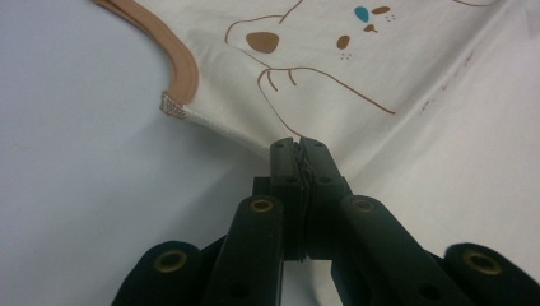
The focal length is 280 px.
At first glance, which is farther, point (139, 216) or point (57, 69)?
point (57, 69)

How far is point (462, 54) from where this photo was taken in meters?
0.184

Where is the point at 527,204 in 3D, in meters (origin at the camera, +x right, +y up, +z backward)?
(0.135, -0.027, -0.143)

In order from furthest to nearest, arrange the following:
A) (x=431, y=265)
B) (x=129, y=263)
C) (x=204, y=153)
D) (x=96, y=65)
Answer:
(x=96, y=65) > (x=204, y=153) > (x=129, y=263) > (x=431, y=265)

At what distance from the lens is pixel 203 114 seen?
149 mm

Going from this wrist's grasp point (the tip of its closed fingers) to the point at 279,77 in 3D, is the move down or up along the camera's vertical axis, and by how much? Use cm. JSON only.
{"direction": "up", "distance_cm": 5.3}

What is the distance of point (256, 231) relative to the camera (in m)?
0.063

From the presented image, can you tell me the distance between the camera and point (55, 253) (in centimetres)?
12.2

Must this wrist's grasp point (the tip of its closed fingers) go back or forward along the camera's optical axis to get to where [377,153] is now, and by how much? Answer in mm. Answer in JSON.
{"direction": "forward", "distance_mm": 37}

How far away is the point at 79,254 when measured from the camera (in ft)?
0.401

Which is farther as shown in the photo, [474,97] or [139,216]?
[474,97]

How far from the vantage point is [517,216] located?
0.140m

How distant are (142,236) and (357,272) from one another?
0.103 metres

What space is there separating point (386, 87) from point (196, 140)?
0.118 meters

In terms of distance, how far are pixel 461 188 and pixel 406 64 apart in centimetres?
8.4

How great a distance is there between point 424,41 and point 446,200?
4.40 inches

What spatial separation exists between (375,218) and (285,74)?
0.399 feet

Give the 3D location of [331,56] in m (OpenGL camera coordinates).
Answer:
(0.041, 0.062, -0.177)

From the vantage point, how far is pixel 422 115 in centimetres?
16.2

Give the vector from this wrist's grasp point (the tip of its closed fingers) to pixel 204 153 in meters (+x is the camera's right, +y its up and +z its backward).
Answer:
(-0.045, 0.006, -0.033)

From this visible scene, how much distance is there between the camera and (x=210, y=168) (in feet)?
0.468

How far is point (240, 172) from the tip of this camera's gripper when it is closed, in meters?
0.039

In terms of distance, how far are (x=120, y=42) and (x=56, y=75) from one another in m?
0.041

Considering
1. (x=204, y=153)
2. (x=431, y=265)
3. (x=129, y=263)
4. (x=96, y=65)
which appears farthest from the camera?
(x=96, y=65)

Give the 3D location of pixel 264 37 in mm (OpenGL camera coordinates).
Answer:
(-3, 76, -181)

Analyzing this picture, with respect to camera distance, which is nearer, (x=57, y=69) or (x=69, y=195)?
(x=69, y=195)

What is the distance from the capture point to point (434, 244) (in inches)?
5.19
